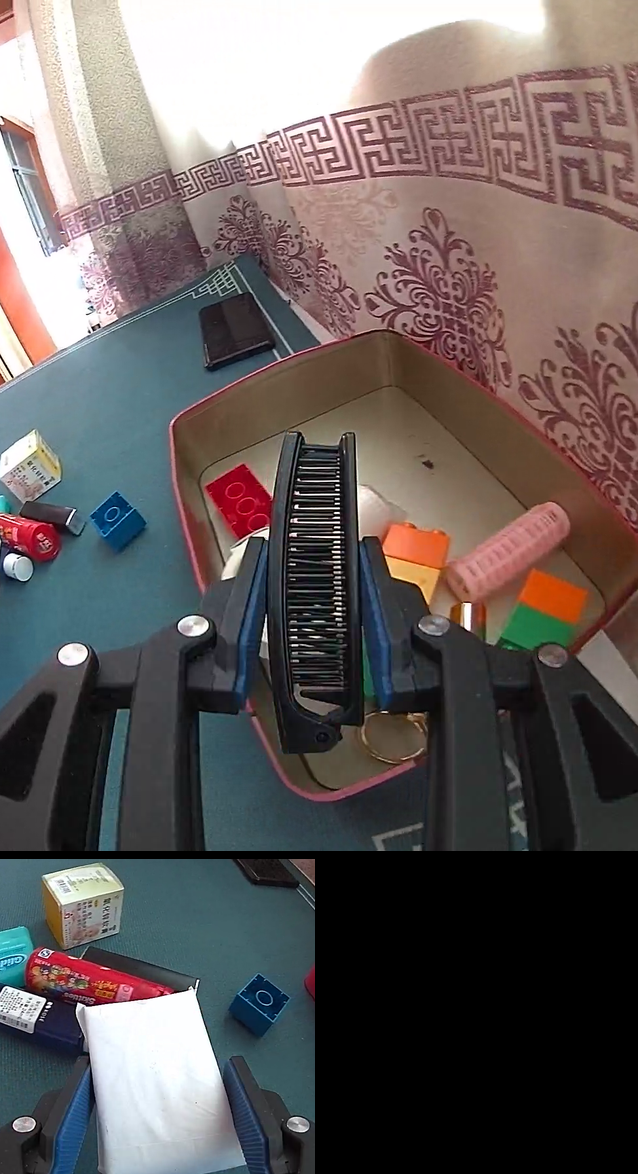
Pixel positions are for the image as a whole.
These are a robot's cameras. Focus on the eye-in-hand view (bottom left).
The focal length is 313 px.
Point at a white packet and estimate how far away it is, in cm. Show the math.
Location: (160, 1092)
Opposite edges: (95, 1098), (221, 1076)
Size in the image = sqrt((221 - 95)^2 + (1098 - 1076)^2) = 128 px
Physical size: about 4.7 cm
Depth = focal length * physical size / size in the image = 313 * 4.7 / 128 = 11.5 cm
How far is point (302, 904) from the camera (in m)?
0.35
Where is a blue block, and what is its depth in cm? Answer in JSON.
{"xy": [259, 1003], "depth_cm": 20.4}
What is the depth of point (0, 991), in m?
0.17
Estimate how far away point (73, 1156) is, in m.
0.08
